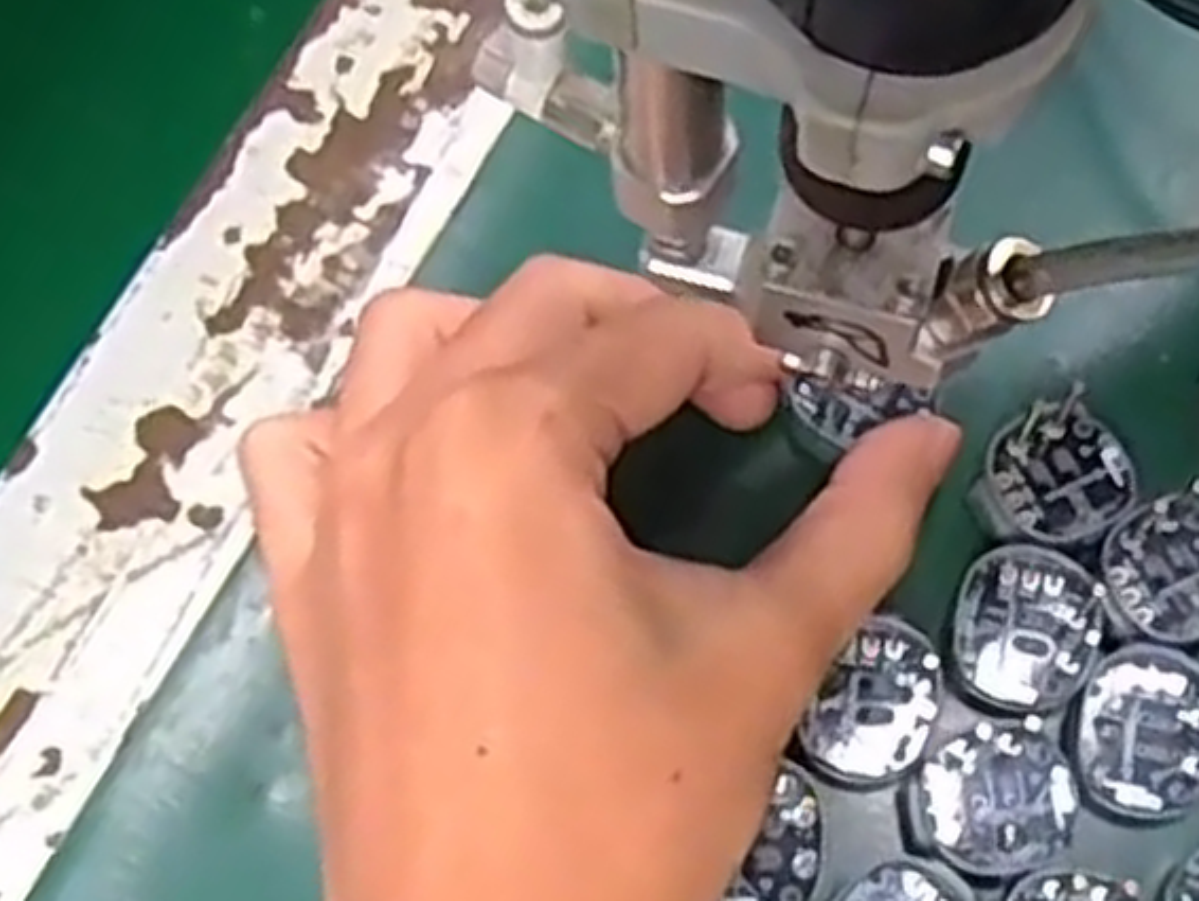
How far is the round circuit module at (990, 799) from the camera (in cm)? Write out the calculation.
Endpoints: (902, 799), (1078, 798)
Actual span ≈ 3.0 cm
Span in pixels = √((1078 - 902)² + (799 - 798)²) = 176 px
Focal length ≈ 1560 px
Distance = focal length × actual span / span in pixels = 1560 × 3.0 / 176 = 26.6 cm
